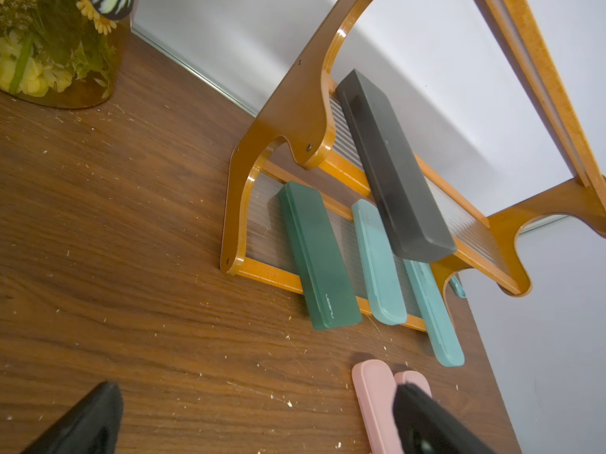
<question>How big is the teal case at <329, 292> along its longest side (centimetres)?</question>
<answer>19.3 centimetres</answer>
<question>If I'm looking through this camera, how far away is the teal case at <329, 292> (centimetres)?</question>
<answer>32.6 centimetres</answer>
